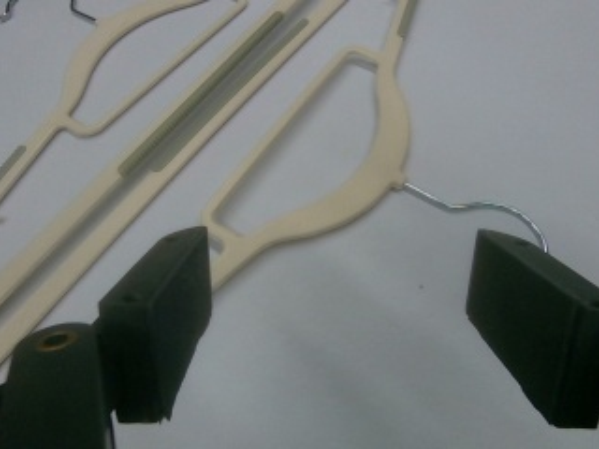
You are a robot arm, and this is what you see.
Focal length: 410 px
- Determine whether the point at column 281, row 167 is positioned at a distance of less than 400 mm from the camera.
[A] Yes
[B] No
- [A] Yes
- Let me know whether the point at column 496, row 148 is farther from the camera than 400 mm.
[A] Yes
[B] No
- [B] No
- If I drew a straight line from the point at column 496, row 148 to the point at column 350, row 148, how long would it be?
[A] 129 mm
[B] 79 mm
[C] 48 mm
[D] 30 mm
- [B] 79 mm
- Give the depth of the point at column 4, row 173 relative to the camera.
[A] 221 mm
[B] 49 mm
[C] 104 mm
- [A] 221 mm
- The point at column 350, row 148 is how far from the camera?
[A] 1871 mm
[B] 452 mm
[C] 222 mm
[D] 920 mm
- [C] 222 mm
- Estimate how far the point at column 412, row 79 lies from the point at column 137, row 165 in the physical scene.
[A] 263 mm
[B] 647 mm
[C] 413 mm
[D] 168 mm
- [D] 168 mm
